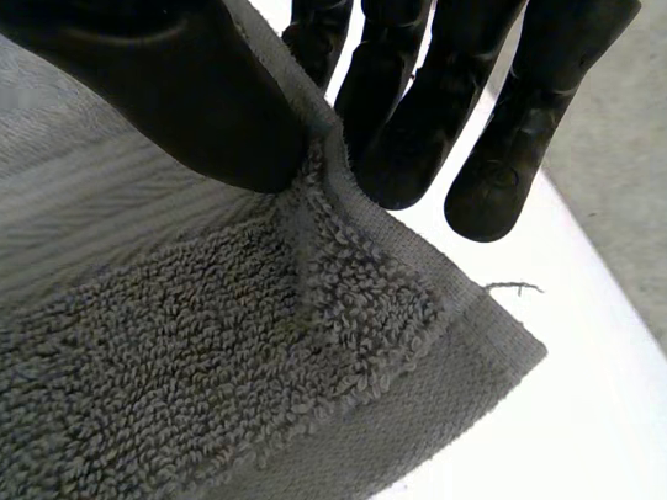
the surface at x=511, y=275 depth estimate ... 15in
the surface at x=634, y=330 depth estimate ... 20in
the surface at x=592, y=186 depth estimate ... 21in
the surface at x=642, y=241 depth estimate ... 21in
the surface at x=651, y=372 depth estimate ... 19in
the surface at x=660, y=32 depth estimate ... 18in
